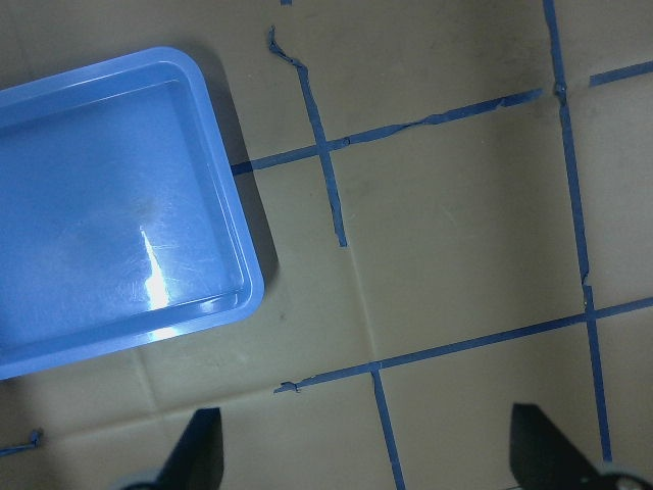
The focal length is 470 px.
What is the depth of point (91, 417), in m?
0.53
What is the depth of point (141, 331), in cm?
47.6
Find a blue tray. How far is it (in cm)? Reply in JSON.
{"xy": [128, 250], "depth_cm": 48.7}
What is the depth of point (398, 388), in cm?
52.1
